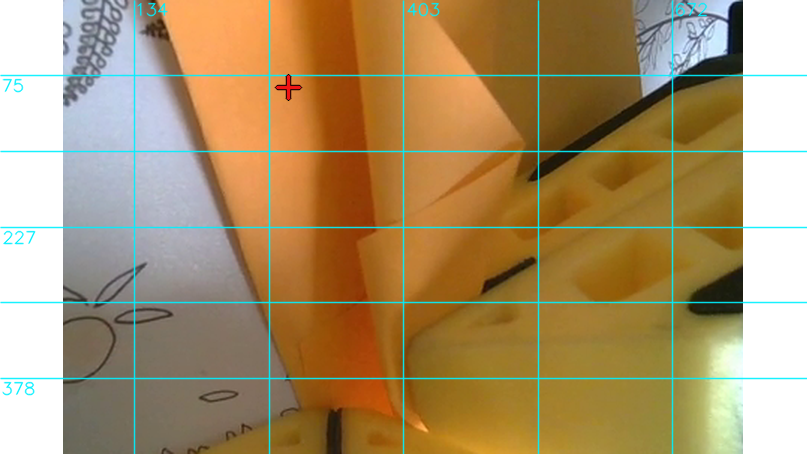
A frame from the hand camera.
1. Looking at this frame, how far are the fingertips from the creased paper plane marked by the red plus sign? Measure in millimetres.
55 millimetres
